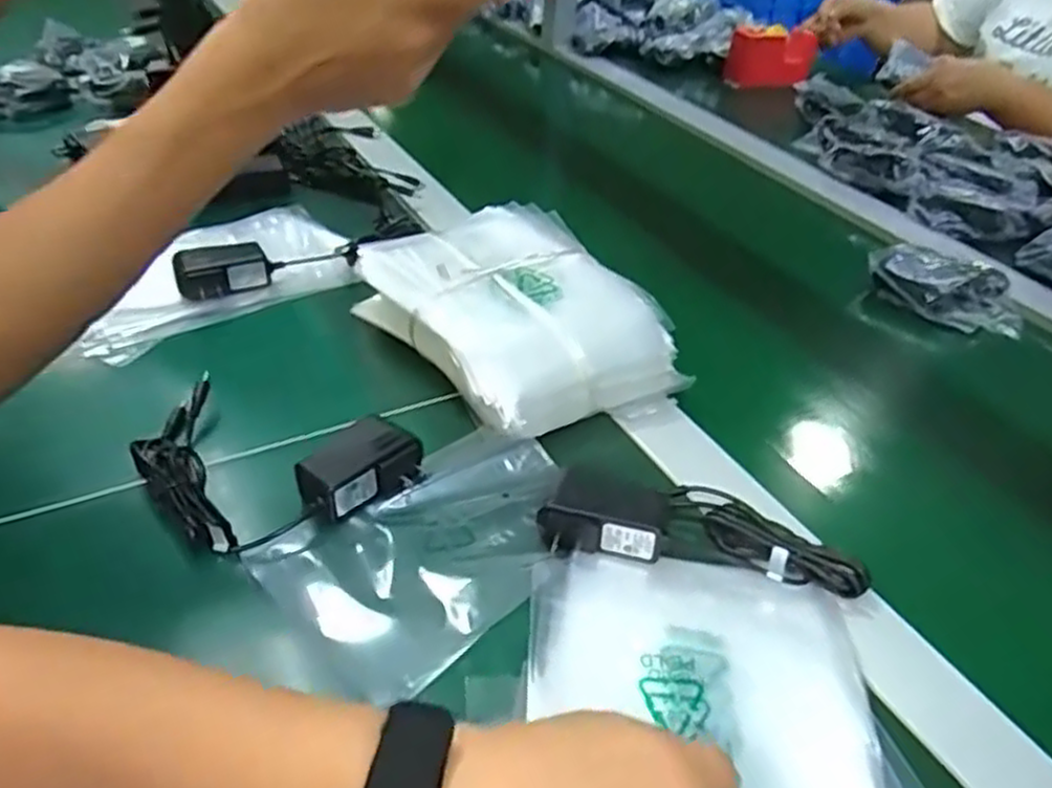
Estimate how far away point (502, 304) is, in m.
0.560
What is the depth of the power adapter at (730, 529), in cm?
46.1
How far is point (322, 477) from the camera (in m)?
0.476
